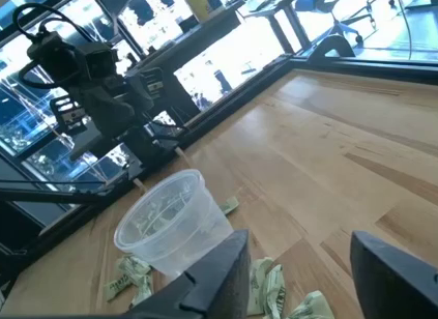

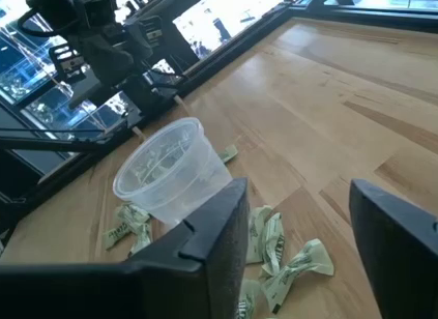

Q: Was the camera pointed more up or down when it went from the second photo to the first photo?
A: up
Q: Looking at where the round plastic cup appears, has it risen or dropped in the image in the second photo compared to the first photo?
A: risen
